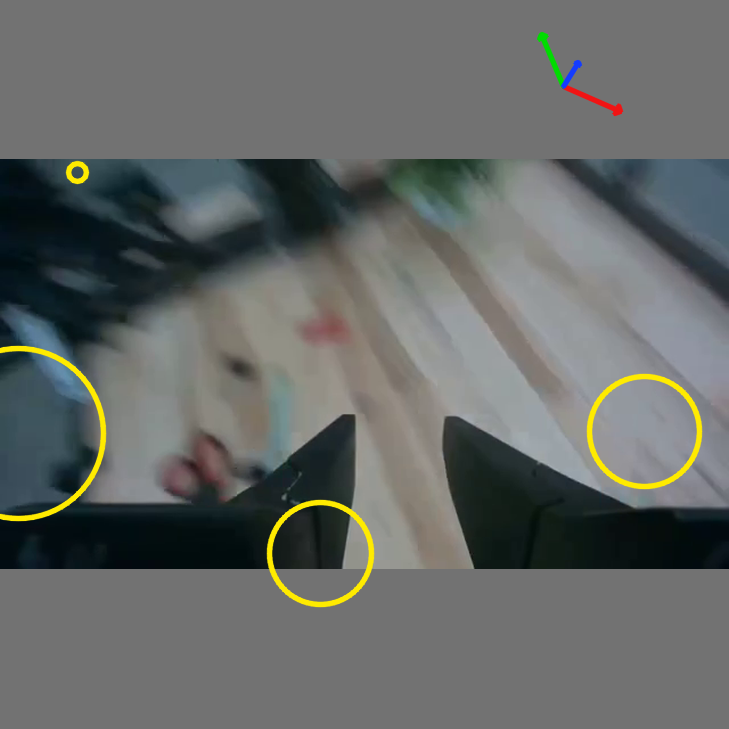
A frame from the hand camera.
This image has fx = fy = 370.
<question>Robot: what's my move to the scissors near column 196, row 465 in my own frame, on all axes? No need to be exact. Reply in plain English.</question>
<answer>Expressed in the hand's own frame, the displacement to the scissors near column 196, row 465 is 20 centimetres left, 19 centimetres down and 25 centimetres forward.</answer>
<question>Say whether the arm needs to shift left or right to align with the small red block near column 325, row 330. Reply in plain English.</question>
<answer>The small red block near column 325, row 330 is positioned to the gripper's left.</answer>
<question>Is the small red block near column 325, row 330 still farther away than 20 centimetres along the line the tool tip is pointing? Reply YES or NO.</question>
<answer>YES.</answer>
